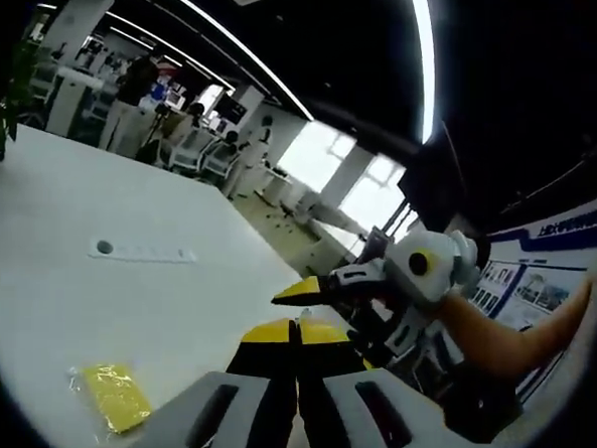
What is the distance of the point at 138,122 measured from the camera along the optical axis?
1955 mm

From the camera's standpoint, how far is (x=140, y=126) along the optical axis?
6.699 feet

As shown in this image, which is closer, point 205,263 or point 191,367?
point 191,367

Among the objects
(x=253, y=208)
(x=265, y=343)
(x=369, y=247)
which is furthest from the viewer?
(x=253, y=208)

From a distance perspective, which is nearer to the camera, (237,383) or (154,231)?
(237,383)

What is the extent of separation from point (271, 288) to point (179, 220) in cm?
37.4

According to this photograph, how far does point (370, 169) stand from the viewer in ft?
15.846

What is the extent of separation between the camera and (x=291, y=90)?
4.278 meters

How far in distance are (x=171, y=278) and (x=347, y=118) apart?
4.643 meters

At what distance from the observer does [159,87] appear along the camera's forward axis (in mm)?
3418

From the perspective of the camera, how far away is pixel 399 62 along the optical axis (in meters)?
1.911

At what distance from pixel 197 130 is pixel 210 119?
129.3cm

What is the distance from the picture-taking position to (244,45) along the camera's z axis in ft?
9.358

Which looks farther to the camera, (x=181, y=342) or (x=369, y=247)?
(x=369, y=247)

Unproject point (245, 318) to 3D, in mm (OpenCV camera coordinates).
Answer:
(-126, 225, 461)

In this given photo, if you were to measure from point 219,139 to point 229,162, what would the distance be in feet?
1.640

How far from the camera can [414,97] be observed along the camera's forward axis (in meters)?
2.390

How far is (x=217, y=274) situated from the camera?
0.542 m

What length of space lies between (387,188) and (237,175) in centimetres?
333.2

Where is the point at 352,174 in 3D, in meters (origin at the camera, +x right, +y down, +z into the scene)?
(1.324, -1.194, 4.976)

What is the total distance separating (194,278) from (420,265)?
0.480 m

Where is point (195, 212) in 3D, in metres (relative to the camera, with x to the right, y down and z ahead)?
(-0.395, -0.041, 0.755)

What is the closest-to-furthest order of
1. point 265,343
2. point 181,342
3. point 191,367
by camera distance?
1. point 265,343
2. point 191,367
3. point 181,342
